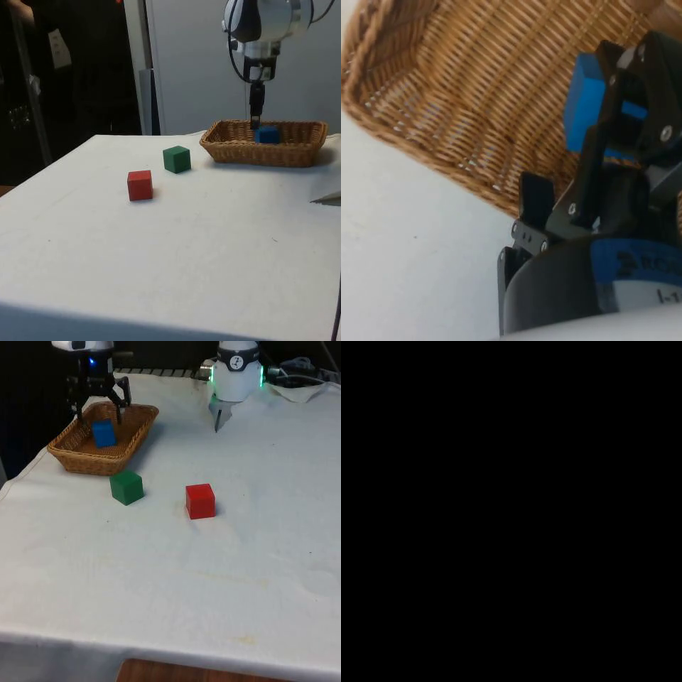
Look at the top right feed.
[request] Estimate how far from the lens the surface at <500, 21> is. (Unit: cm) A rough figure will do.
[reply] 29
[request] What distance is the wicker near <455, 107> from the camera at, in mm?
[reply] 325
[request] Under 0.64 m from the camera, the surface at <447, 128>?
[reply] Yes.
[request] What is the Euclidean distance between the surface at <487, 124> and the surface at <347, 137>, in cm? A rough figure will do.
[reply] 12
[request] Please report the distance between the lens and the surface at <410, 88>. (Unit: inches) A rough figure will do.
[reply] 12
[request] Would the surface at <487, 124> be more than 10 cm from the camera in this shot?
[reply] Yes.
